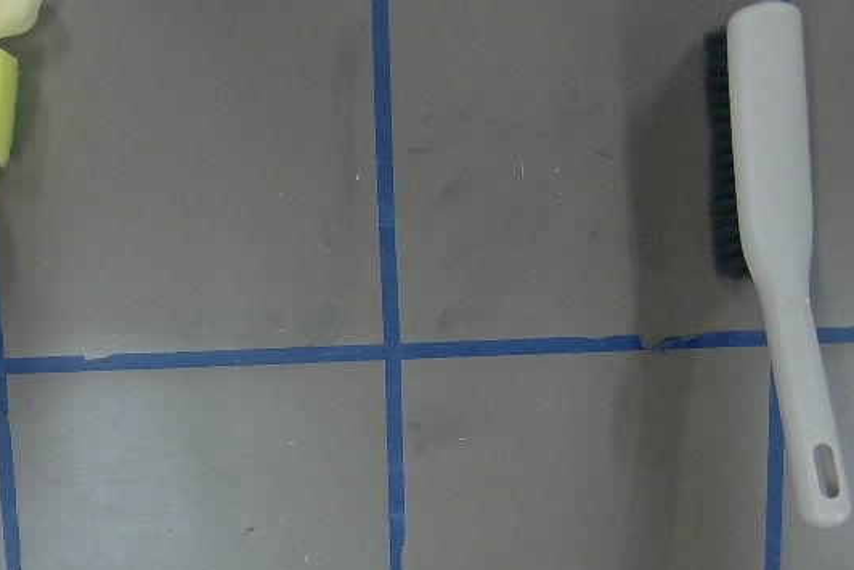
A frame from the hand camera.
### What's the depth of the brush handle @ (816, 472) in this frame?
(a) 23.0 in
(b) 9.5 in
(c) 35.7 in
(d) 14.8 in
(d) 14.8 in

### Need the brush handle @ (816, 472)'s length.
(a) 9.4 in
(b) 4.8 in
(b) 4.8 in

